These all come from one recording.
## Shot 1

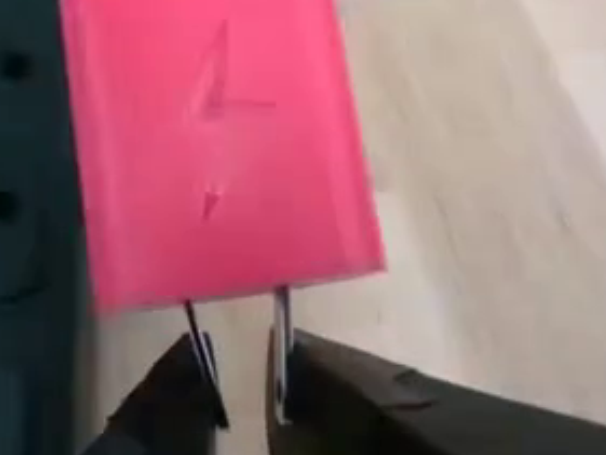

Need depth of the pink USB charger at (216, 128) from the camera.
Around 81mm
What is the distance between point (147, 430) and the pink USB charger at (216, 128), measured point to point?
Around 35mm
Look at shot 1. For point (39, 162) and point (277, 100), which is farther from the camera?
Point (39, 162)
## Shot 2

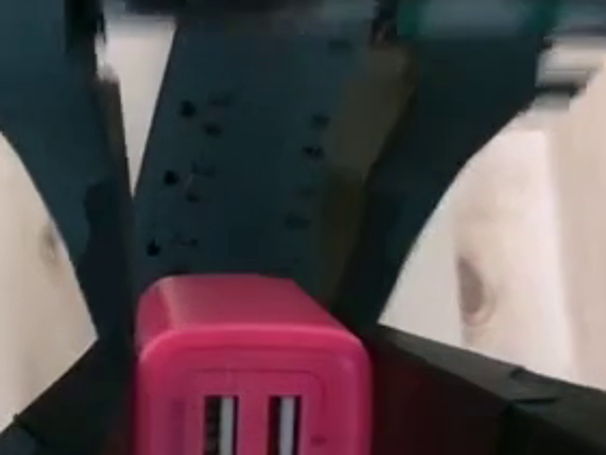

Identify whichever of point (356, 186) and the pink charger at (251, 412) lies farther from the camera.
Point (356, 186)
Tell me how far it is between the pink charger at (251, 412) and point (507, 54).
Around 71mm
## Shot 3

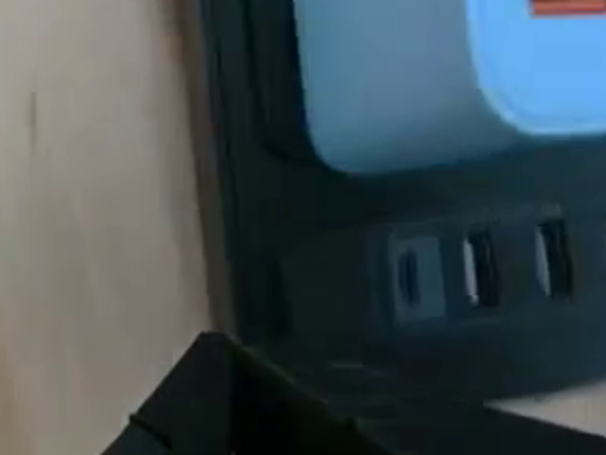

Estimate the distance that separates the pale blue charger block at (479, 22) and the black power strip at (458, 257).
Around 56mm
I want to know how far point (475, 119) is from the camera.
Around 82mm
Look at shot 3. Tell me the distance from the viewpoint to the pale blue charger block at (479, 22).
Around 78mm
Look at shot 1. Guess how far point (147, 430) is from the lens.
Around 66mm
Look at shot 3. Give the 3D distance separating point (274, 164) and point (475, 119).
Around 42mm
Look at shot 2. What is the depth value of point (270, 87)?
Around 320mm
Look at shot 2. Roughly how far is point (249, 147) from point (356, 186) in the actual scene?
Around 184mm
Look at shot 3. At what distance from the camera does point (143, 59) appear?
Around 135mm
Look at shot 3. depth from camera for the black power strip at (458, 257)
Around 127mm
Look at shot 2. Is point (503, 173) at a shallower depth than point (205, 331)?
No
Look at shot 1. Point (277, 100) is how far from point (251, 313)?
Around 76mm
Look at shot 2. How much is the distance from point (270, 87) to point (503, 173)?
Around 110mm
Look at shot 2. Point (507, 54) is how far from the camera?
Around 122mm
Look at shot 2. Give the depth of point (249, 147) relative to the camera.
Around 318mm
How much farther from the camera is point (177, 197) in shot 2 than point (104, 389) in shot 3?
184mm
